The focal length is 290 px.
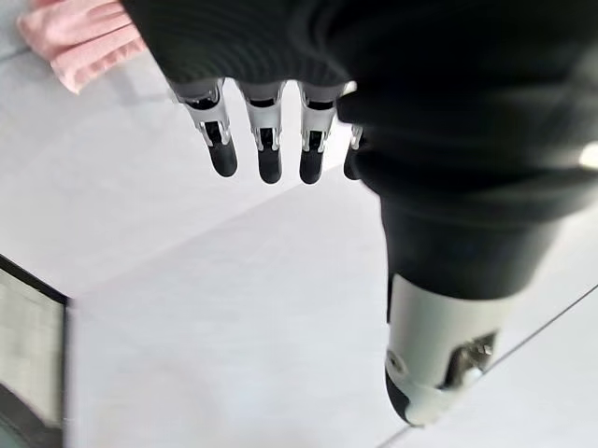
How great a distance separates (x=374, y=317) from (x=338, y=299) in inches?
5.58

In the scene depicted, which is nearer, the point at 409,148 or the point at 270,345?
the point at 409,148

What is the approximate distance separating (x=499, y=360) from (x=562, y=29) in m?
1.035

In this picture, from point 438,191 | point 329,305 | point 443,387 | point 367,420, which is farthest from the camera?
point 329,305

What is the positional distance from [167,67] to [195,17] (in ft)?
0.060

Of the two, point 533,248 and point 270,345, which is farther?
point 270,345

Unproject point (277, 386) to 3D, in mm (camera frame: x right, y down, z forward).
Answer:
(-84, 454, 903)

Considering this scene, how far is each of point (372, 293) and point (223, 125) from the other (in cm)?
98.2

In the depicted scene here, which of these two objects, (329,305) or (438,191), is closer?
(438,191)

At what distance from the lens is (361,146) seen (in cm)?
6.2

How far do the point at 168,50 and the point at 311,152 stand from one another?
9.8 centimetres

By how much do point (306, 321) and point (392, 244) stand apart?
3.296 feet

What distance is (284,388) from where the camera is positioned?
0.898 metres

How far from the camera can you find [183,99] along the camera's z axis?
0.094 m

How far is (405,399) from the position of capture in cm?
12.0

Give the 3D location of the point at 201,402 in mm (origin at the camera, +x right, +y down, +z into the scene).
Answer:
(-321, 503, 903)

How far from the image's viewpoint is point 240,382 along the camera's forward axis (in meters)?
0.927

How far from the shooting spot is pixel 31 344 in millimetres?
1012

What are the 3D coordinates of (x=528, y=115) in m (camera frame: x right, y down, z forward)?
(0.032, -0.018, 0.042)

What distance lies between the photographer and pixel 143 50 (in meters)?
0.863

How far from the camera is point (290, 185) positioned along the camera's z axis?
1.477 meters

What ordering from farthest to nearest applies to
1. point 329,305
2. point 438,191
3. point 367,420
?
1. point 329,305
2. point 367,420
3. point 438,191

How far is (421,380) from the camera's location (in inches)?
4.13
